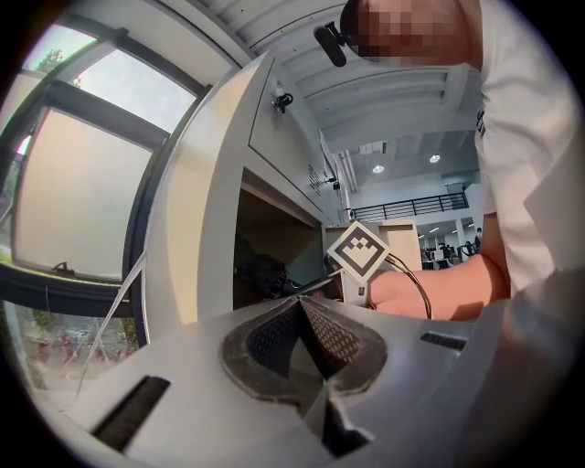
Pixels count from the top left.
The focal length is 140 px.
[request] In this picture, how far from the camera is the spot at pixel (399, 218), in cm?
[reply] 474.7 centimeters
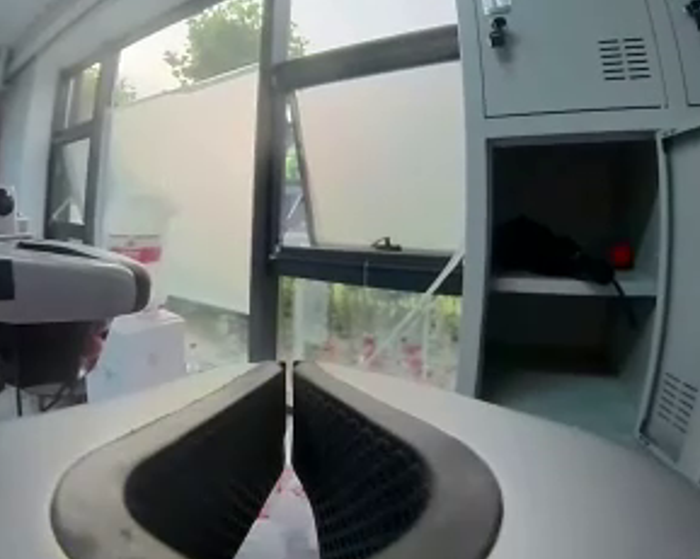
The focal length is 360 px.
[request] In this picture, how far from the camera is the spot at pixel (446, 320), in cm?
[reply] 139.6 centimeters
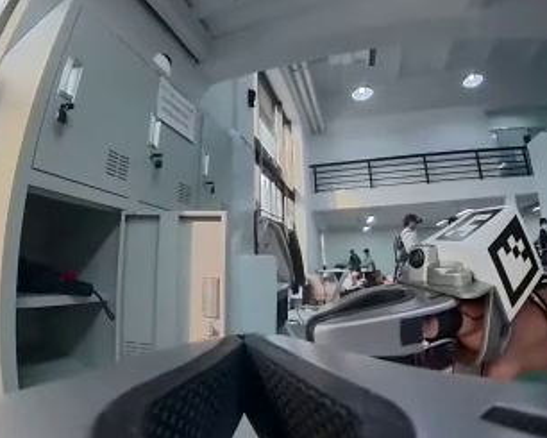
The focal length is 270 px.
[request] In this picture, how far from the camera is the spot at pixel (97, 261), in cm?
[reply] 61.6 centimeters
